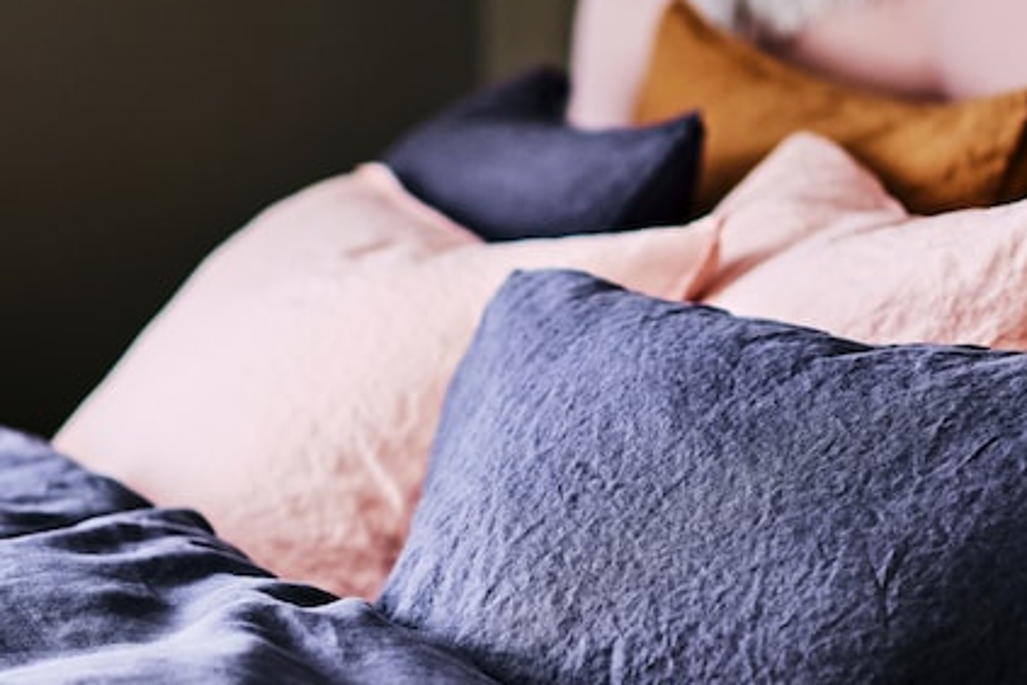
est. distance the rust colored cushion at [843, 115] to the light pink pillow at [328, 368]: 2.1ft
